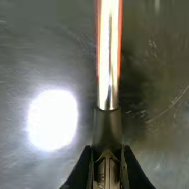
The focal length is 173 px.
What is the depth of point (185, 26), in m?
0.099
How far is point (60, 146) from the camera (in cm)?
11.7
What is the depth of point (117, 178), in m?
0.090
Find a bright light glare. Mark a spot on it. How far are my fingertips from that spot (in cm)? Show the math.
Where the fingertips would meet: pixel (106, 149), depth: about 9.9 cm
Bright light glare: pixel (52, 118), depth: about 11.3 cm
Ahead = object depth - fingertip depth = 11.3 - 9.9 = 1.4 cm
Right of the fingertips: about -3.6 cm
Down from the fingertips: about -1.6 cm
Total distance = sqrt(ahead^2 + right^2 + down^2) = sqrt(1.4^2 + (-3.6)^2 + (-1.6)^2) = 4.2 cm
